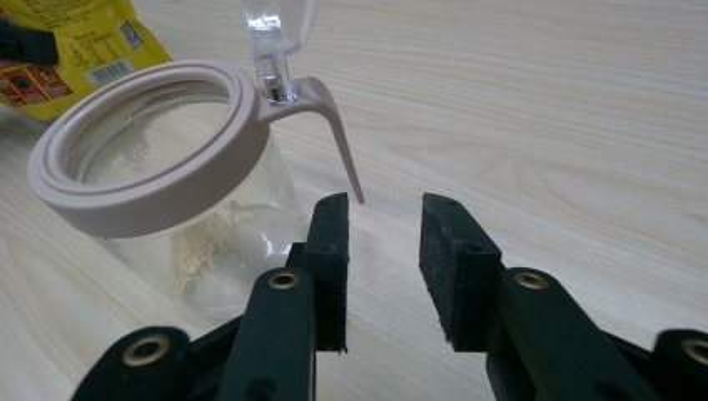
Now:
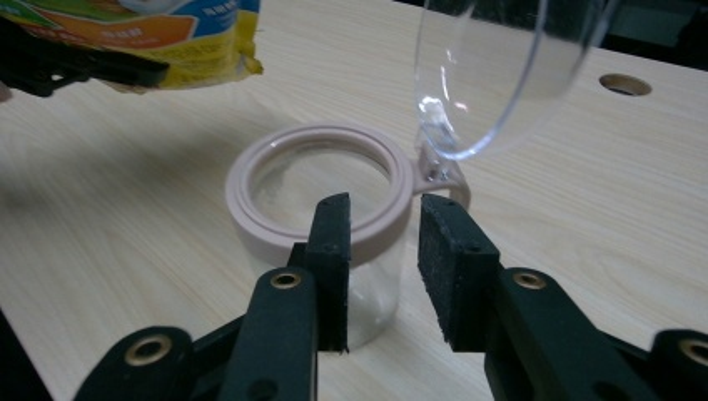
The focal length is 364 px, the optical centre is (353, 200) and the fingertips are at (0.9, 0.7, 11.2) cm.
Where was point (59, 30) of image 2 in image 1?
out of view
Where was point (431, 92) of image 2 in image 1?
[267, 8]
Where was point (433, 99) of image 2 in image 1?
[271, 17]
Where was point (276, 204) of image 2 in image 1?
[145, 170]
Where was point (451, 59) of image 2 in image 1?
out of view
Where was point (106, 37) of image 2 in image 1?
out of view
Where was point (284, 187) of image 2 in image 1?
[152, 149]
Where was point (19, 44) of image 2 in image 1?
out of view
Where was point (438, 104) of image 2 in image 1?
[276, 21]
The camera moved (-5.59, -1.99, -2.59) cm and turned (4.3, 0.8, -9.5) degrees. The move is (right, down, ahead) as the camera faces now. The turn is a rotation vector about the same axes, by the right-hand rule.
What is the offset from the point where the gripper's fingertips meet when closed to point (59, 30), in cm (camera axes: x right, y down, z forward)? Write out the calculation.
In image 1: out of view, so can't triangulate
Estimated depth ≈ 18.5 cm
Right of the camera ≈ -15.1 cm
Down from the camera ≈ -8.7 cm
Offset = (right, down, depth) − fingertips = (-15.1, -8.7, 18.5) − (0.9, 0.7, 11.2) = (-16.0, -9.4, 7.3) cm
If I closed now, would that point be between the fingertips? no
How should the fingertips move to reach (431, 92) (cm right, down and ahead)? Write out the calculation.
In image 1: (267, 8)
Lens distortion: small
Without the rotation = (267, 8) rotated by (-4.3, -0.8, 9.5) degrees = (294, 30)
Disparity in x = 294 − 431 = -137 px
Pixels from centre = 294 − 353 = -59 px
Depth = (focal length × move right − pixels from centre × move ahead) ÷ disparity = (364 × (-5.59) − (-59) × (-2.59)) ÷ (-137) = (-2034.76 − 152.81) ÷ (-137) = -2187.57 ÷ (-137) = 16.0 cm
Right of the camera = (x − centre x) × depth ÷ focal length = (431 − 353) × 16.0 ÷ 364 = 3.4 cm
Down from the camera = (y − centre y) × depth ÷ focal length = (92 − 200) × 16.0 ÷ 364 = -4.7 cm
Offset = (right, down, depth) − fingertips = (3.4, -4.7, 16.0) − (0.9, 0.7, 11.2) = (2.5, -5.4, 4.8) cm
If I closed now, would that point be between the fingertips? no
